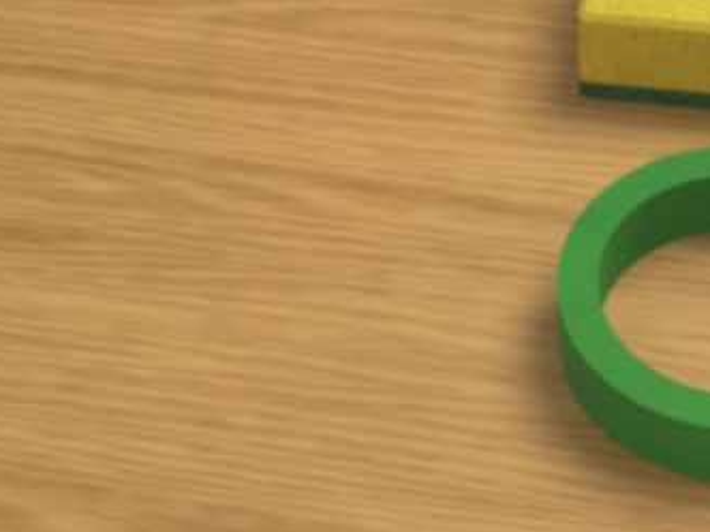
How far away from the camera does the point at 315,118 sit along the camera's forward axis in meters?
0.620

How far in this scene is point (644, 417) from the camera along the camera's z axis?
1.684ft

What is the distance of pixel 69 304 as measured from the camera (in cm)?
58.1

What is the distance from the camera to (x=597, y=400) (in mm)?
527

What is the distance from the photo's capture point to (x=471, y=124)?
0.612m

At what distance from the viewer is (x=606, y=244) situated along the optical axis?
1.791ft
